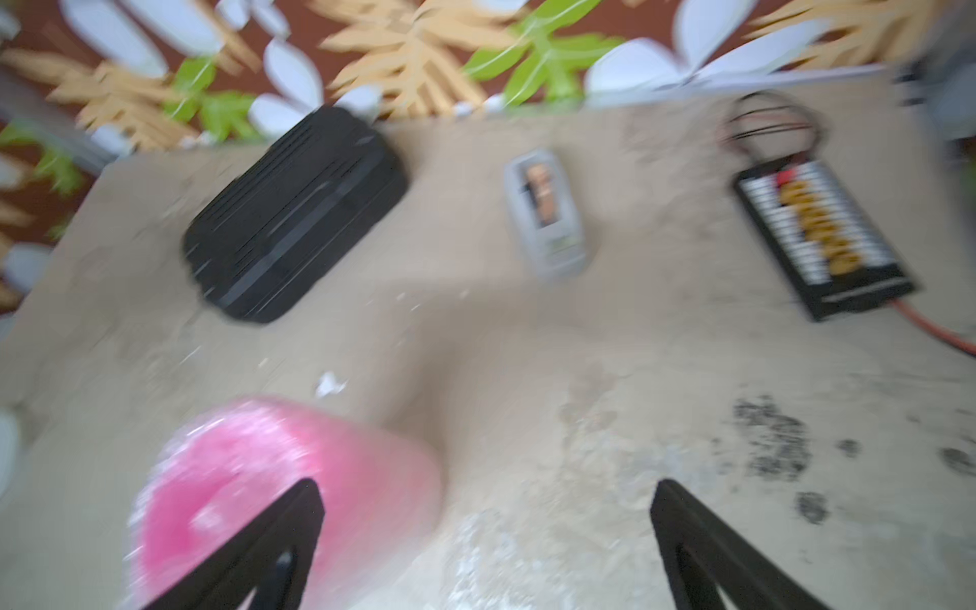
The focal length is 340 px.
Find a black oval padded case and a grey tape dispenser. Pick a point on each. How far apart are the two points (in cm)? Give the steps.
Black oval padded case: pixel (295, 211), depth ≈ 35.6 cm
Grey tape dispenser: pixel (547, 221), depth ≈ 32.1 cm
Offset in the image plane ≈ 25.6 cm
Depth offset = 35.6 - 32.1 = 3.5 cm
Straight-line distance = sqrt(offset in the image plane^2 + depth offset^2) = sqrt(25.6^2 + 3.5^2) = 25.8 cm
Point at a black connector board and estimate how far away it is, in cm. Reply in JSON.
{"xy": [824, 238], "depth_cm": 27.9}
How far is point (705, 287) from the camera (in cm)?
30.4
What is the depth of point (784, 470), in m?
0.25
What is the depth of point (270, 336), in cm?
39.0
